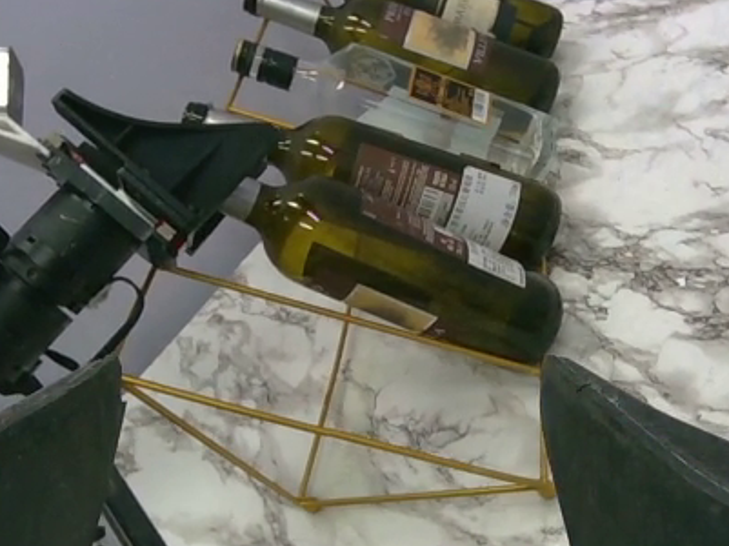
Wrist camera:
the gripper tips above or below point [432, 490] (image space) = above
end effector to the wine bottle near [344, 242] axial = 8.8 in
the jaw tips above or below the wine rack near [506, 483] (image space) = above
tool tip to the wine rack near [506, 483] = 14.3 in
